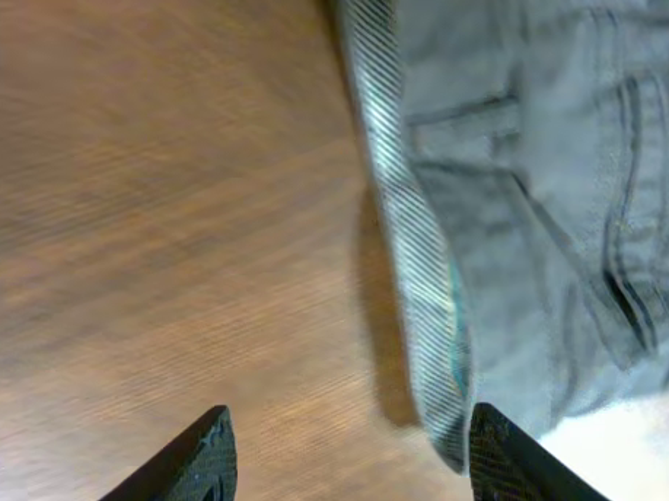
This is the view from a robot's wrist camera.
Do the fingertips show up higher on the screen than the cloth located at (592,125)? no
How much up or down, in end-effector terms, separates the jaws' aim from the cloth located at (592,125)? up 1.4 inches
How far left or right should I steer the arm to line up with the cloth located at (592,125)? right 4.2 inches
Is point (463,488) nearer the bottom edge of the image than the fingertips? yes
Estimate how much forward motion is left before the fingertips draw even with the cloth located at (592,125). 5.7 inches
